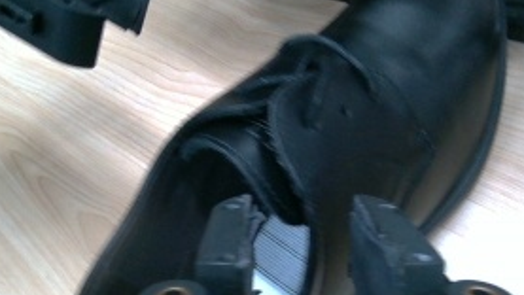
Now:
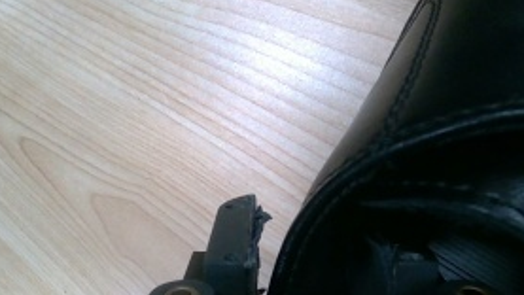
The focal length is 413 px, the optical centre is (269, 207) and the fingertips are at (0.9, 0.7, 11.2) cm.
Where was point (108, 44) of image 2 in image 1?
[109, 120]
